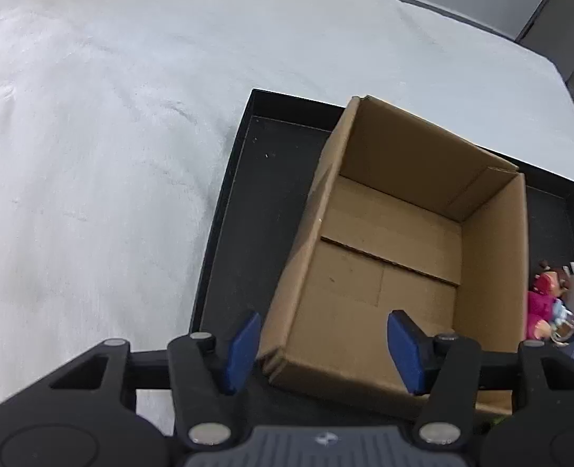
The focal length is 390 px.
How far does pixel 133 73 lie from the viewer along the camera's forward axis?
37.7 cm

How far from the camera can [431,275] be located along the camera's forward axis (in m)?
0.304

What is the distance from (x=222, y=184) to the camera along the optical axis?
0.297 metres

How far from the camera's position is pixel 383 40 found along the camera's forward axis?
0.481 metres

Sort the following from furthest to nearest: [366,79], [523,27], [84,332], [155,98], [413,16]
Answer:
[523,27]
[413,16]
[366,79]
[155,98]
[84,332]

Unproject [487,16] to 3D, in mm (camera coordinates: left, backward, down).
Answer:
(-825, -1316, -921)

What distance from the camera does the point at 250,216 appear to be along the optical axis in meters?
0.315

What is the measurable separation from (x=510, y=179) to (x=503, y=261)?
0.227 ft

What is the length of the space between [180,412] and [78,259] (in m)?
0.249

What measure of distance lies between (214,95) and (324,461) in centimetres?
37.5

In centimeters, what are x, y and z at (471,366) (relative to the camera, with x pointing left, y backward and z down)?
(-4.2, -8.0, 3.1)

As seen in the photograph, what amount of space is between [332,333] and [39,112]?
0.352 m

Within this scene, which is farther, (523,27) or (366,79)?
(523,27)

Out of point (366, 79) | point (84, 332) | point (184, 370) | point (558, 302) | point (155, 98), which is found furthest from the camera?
point (366, 79)

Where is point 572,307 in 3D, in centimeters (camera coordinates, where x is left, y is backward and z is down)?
(-28.3, -31.3, 7.6)

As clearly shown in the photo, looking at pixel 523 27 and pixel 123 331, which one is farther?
pixel 523 27

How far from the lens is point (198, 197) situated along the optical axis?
0.315m

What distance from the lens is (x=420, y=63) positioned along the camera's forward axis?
472 mm

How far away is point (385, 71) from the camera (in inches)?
17.68

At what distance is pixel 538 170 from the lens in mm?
366

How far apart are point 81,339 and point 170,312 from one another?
71mm

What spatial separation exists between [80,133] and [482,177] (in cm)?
35.8

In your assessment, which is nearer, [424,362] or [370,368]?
[424,362]
